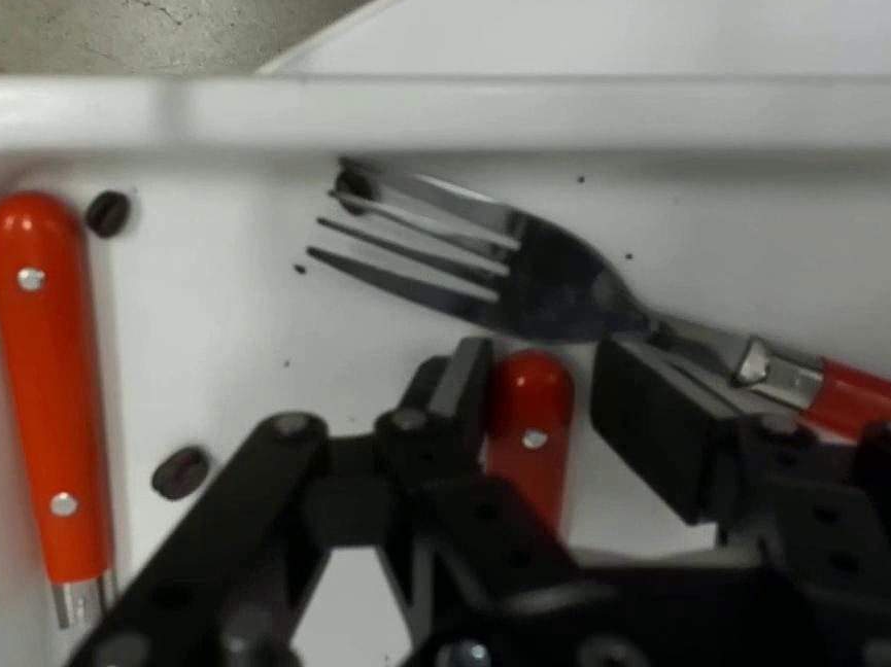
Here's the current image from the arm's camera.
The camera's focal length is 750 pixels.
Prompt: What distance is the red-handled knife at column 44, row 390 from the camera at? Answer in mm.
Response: 150 millimetres

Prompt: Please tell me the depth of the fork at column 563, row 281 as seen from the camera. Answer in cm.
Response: 15.3 centimetres

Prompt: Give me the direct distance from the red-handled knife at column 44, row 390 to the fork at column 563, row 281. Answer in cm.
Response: 10.6 centimetres

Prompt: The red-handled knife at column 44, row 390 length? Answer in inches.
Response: 3.3 inches

